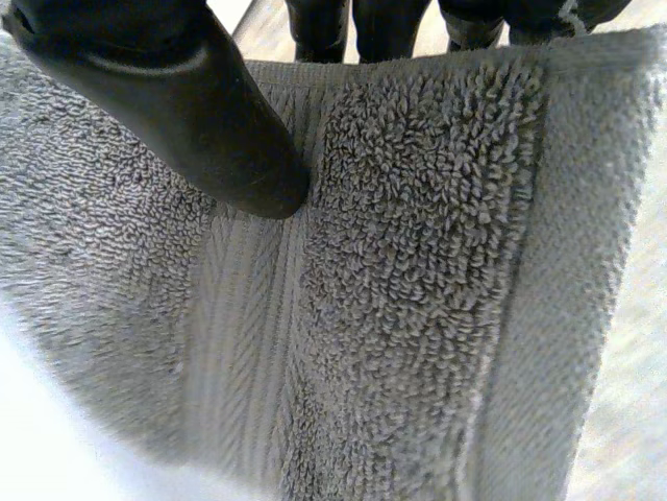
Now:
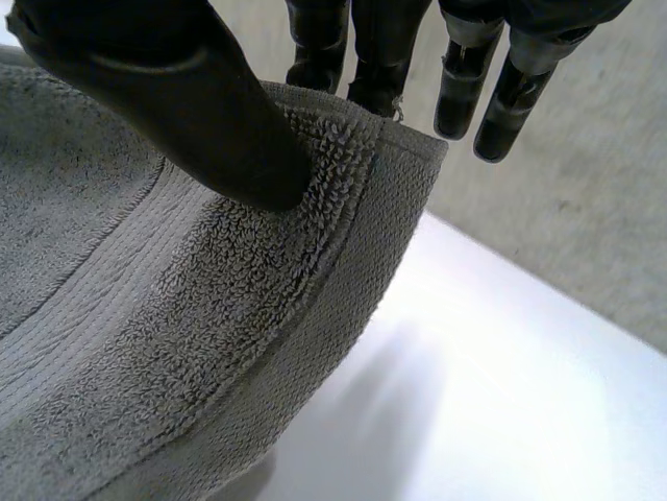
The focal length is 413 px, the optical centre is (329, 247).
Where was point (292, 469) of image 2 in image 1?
out of view
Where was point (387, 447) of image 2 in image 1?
out of view
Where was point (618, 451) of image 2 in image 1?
out of view
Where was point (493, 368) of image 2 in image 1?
out of view
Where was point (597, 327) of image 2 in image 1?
out of view
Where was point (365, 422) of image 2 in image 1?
out of view
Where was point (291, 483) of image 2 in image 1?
out of view
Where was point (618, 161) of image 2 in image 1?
[646, 429]
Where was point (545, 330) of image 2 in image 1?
out of view
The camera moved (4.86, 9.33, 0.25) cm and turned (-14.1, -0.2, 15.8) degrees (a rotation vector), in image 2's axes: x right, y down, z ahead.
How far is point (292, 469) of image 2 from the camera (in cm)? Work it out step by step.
In image 1: out of view, so can't triangulate
Depth by eye ≈ 31.3 cm
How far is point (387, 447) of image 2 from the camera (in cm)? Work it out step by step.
In image 1: out of view, so can't triangulate
Depth by eye ≈ 35.0 cm
